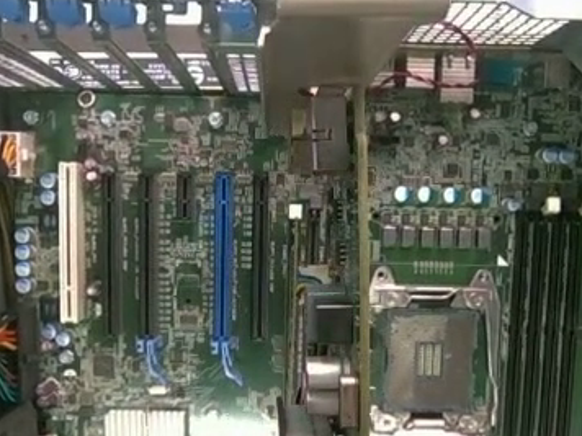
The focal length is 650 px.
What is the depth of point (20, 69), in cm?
29.0
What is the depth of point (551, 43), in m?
0.293
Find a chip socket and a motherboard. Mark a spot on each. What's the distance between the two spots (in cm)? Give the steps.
Chip socket: at (429, 343), depth ≈ 35.8 cm
Motherboard: at (177, 244), depth ≈ 35.3 cm
Gap across the image ≈ 14.9 cm
Depth gap = 35.8 - 35.3 = 0.5 cm
Total distance = √(gap across the image² + depth gap²) = √(14.9² + 0.5²) = 14.9 cm
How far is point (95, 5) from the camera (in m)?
0.232
